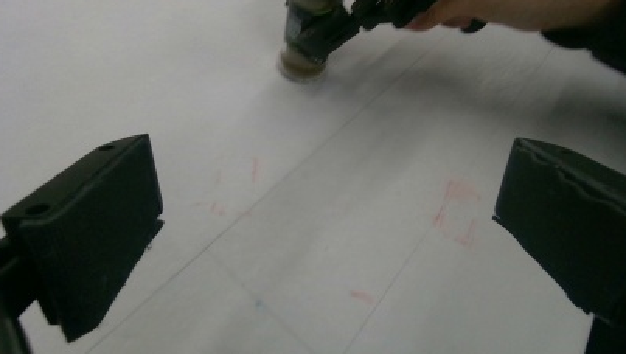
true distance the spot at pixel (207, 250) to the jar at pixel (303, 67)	15.4 cm
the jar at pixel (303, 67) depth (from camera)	25.9 cm
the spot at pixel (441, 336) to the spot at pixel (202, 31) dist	28.6 cm
